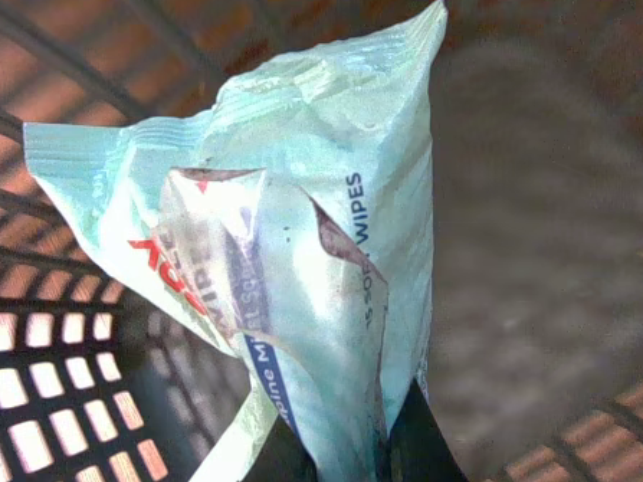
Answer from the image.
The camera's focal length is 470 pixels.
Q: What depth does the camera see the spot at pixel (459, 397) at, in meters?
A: 0.282 meters.
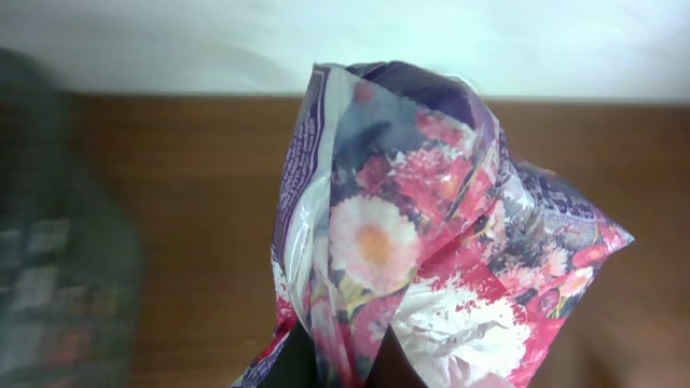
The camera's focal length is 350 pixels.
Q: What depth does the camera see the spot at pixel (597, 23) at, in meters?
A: 0.521 meters.
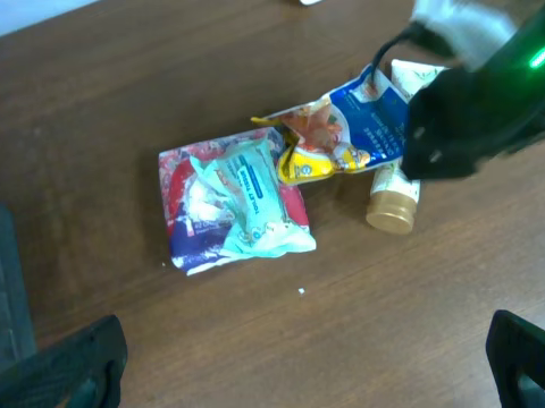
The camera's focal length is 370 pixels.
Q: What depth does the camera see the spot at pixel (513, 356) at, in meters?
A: 0.078 meters.
